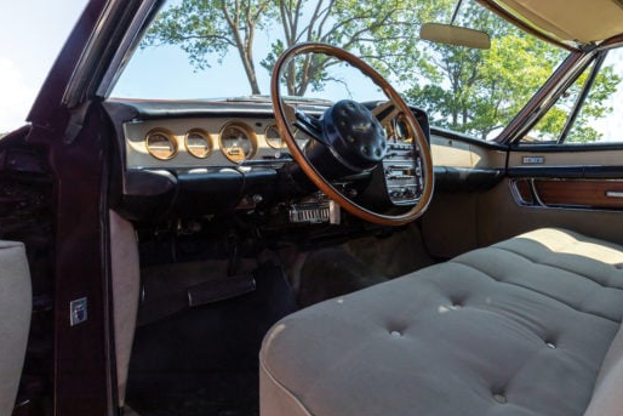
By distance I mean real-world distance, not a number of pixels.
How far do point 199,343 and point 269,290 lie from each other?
0.39 meters

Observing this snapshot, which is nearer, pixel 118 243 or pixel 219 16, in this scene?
pixel 118 243

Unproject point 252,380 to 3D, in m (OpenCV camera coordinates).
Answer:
(-0.21, 0.66, 1.67)

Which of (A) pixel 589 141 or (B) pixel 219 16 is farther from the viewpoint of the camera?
(A) pixel 589 141

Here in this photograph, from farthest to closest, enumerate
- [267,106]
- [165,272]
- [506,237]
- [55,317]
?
[506,237], [165,272], [267,106], [55,317]

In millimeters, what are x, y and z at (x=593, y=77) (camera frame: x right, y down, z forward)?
(1635, -758, 2137)

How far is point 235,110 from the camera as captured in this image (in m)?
1.51

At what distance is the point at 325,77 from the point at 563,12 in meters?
1.15

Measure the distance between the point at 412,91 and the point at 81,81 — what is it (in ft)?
5.19

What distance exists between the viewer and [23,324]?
3.23 feet

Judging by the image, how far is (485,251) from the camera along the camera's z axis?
4.43 feet

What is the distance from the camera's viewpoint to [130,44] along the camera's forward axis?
3.37 ft

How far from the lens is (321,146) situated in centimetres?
125

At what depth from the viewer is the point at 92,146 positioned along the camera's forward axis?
121 cm

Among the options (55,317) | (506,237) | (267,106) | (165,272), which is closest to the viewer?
(55,317)

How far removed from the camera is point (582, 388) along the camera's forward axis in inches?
26.5

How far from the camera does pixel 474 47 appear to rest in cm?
192

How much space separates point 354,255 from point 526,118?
4.36 ft

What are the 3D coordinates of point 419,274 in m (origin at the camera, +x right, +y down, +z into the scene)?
(0.31, 0.19, 1.14)

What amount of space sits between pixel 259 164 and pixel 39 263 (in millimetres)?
654

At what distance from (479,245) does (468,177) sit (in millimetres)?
552

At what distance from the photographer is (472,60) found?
217cm

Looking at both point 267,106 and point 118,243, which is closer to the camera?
point 118,243
